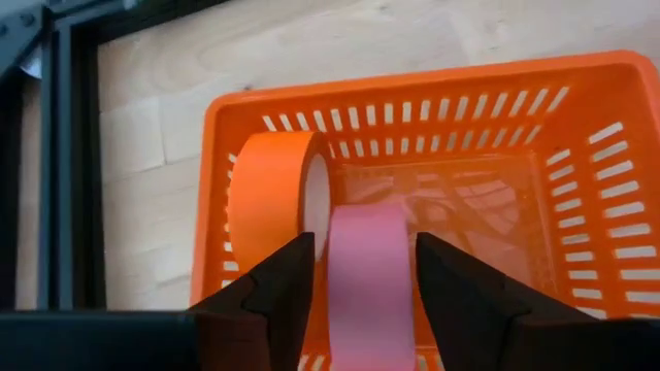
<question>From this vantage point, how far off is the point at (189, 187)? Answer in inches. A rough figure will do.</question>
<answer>7 inches or so.</answer>
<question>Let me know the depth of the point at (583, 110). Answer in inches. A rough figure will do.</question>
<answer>About 5 inches.</answer>
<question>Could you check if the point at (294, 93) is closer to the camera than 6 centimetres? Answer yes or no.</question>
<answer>no</answer>
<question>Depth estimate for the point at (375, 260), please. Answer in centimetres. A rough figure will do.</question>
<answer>It's roughly 10 centimetres from the lens.</answer>
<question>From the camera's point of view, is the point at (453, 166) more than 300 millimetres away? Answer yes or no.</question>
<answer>no</answer>
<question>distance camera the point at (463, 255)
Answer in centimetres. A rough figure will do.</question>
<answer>Its depth is about 9 centimetres.</answer>
